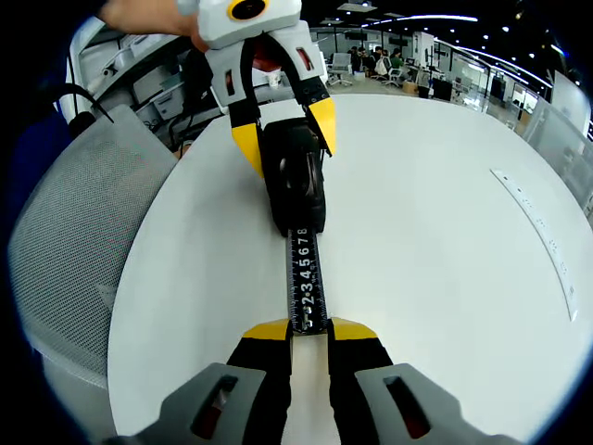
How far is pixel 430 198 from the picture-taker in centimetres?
18.4

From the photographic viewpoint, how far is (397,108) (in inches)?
15.31

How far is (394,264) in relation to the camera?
5.70 inches

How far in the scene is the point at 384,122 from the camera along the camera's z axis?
12.63 inches

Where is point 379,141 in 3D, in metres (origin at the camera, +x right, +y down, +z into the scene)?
(0.117, -0.134, 0.272)

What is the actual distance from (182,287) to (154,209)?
16.8 centimetres

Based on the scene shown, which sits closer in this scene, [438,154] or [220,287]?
[220,287]

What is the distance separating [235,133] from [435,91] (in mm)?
4984

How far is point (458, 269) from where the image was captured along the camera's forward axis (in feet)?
0.43

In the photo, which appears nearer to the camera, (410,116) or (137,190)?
(137,190)

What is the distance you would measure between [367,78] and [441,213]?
5671mm

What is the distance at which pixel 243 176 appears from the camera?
248 mm

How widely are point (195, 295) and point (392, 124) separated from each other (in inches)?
15.99

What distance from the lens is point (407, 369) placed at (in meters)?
0.05

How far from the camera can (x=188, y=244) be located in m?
0.18

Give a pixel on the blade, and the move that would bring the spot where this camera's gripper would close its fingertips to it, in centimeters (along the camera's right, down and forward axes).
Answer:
(308, 277), offset (-0.2, -2.9, 0.2)

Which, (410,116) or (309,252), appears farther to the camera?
(410,116)

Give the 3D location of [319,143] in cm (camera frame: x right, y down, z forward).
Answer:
(1.2, -7.0, 15.4)
